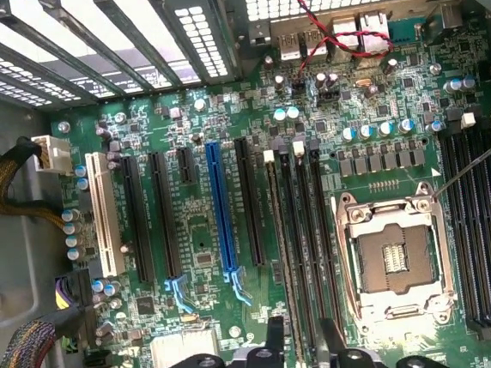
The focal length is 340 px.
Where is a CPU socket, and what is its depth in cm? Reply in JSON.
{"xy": [397, 261], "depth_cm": 23.9}
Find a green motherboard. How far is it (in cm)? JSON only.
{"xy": [239, 110], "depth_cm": 24.2}
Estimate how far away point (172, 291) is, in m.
0.237
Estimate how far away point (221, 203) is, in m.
0.234
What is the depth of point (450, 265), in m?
0.239
